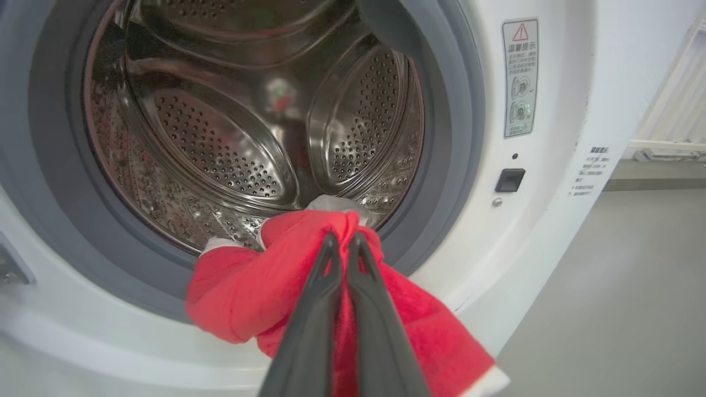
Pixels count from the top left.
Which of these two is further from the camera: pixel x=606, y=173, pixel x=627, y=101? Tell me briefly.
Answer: Pixel x=606, y=173 is farther.
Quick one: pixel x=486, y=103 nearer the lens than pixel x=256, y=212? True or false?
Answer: True.
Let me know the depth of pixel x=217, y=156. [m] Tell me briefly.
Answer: About 0.507m.
